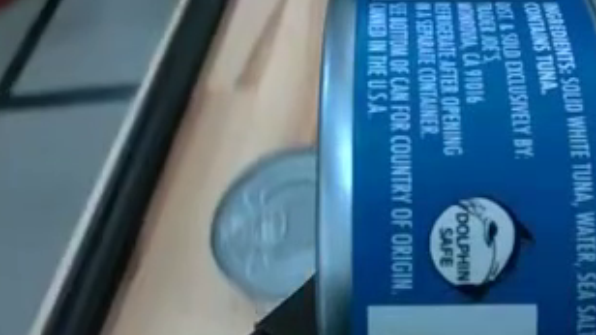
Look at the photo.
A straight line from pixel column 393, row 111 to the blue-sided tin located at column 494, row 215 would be 0.6 in long.
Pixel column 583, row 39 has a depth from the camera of 2.8 in.
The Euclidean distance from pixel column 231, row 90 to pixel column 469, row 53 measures 14.9 in.
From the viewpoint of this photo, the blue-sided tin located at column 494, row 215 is 2.5 in away.
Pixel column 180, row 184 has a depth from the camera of 16.0 in.
